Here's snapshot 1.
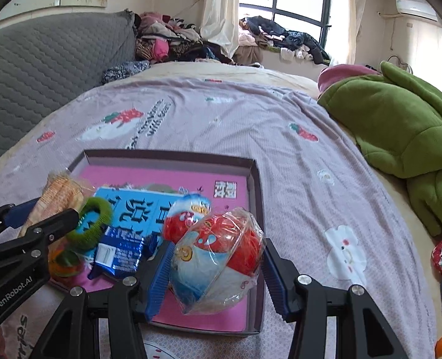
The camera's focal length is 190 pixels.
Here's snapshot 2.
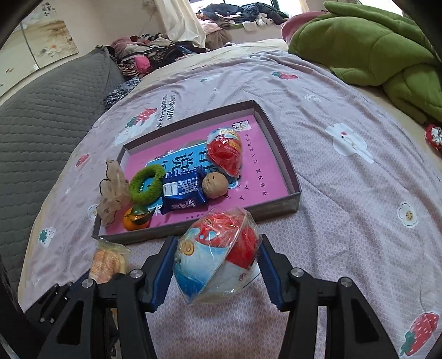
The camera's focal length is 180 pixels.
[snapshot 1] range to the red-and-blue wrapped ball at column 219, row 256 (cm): 8.8
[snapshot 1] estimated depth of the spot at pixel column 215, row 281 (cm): 8.4
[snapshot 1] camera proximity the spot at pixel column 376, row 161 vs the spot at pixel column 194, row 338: spot at pixel column 194, row 338
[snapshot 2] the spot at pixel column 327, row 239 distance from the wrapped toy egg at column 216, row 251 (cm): 12.6
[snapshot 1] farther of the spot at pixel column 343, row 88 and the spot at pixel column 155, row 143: spot at pixel column 343, row 88
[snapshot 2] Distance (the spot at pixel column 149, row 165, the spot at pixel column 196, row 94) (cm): 29.7
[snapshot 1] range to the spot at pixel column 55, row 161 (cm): 28.6
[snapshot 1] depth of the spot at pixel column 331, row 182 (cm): 28.9
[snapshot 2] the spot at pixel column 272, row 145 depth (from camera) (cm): 24.5
